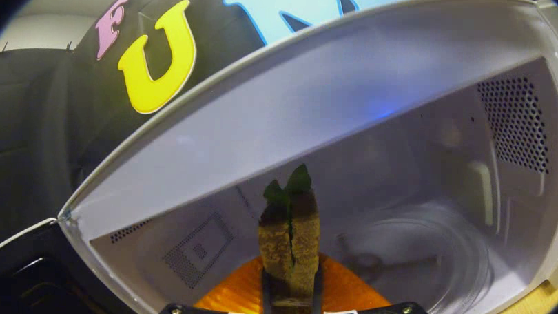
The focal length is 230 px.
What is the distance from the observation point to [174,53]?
441mm

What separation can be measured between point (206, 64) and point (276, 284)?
0.47m

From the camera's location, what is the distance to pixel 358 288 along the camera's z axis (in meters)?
0.08

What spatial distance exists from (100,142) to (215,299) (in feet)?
2.53

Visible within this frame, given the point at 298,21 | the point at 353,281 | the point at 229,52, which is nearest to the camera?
the point at 353,281

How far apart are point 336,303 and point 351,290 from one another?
0.040ft

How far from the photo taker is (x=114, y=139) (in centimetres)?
55.3

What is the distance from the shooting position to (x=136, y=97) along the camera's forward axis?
499mm

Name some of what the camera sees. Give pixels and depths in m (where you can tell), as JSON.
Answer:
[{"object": "dark microwave door", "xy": [32, 267]}, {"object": "orange ribbed plate", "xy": [231, 292], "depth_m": 0.087}, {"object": "clear glass turntable", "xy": [452, 267]}]

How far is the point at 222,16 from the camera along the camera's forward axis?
393mm

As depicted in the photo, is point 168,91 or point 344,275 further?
point 168,91

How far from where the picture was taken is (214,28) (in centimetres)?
40.3

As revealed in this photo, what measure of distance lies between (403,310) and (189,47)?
1.863ft

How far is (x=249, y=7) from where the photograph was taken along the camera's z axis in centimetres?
37.0

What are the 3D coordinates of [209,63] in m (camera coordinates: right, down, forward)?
(-0.148, -0.224, 0.421)

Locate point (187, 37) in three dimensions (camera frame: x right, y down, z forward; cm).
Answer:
(-21.5, -31.9, 42.4)

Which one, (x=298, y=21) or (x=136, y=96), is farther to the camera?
(x=136, y=96)

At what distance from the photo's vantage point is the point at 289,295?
101mm
